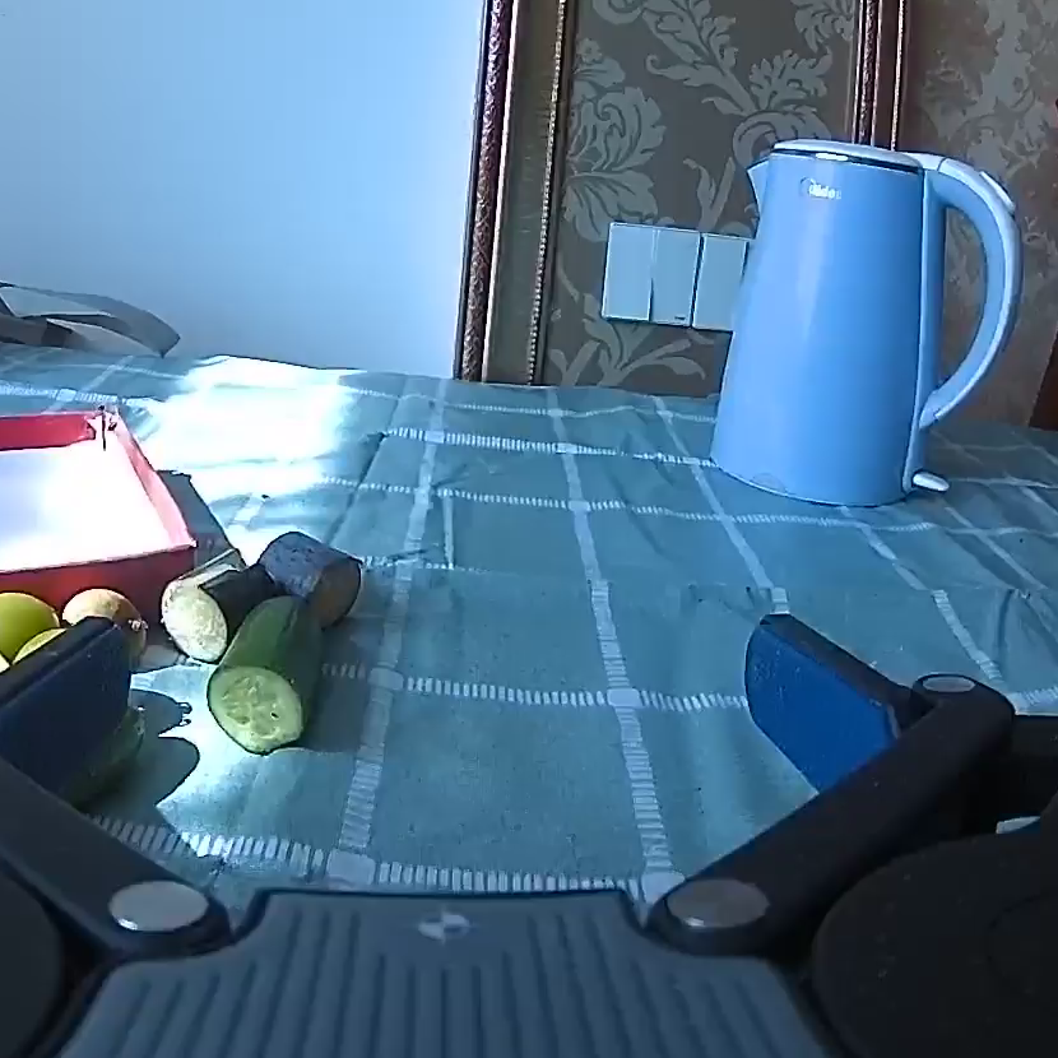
> Give your best guess for how wide the cucumber seen at (x=260, y=691) is.
3.2 centimeters.
> Which one is more in the foreground, the cucumber seen at (x=260, y=691) or the blue kettle seen at (x=827, y=403)?
The cucumber.
